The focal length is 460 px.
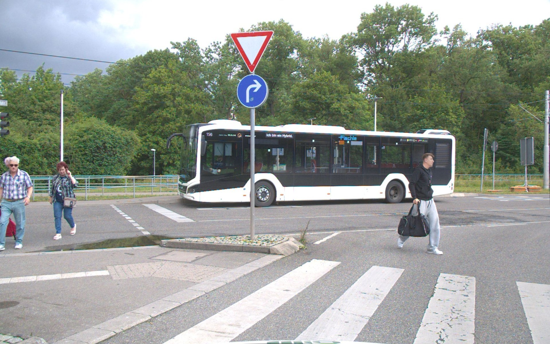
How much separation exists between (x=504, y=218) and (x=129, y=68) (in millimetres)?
68607

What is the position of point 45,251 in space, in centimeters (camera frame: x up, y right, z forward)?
(-139, -416, 823)

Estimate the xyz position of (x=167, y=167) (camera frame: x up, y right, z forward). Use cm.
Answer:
(16, -1377, 5685)

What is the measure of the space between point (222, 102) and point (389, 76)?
1196 inches

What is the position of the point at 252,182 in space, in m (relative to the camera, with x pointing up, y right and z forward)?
(-0.46, -1.00, 16.89)

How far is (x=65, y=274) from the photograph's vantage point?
643cm

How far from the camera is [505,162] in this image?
5766cm

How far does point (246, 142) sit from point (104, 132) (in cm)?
2429

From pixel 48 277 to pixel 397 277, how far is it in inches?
186

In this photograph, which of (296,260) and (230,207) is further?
(230,207)

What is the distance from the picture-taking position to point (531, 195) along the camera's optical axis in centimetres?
2499

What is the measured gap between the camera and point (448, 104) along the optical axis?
174ft

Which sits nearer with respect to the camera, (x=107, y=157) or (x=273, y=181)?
(x=273, y=181)

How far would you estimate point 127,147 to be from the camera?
3932 cm

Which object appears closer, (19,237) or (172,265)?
(172,265)

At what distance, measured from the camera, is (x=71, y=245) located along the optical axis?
28.7ft

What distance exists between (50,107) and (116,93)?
881 inches

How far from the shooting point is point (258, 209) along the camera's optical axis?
16.2 m

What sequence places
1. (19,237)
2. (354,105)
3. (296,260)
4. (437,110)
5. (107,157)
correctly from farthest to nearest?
(437,110) → (354,105) → (107,157) → (19,237) → (296,260)

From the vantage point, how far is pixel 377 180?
19.1m

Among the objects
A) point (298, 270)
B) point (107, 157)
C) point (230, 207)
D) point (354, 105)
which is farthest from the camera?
point (354, 105)

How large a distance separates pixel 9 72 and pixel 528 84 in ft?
233

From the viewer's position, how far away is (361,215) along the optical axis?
569 inches
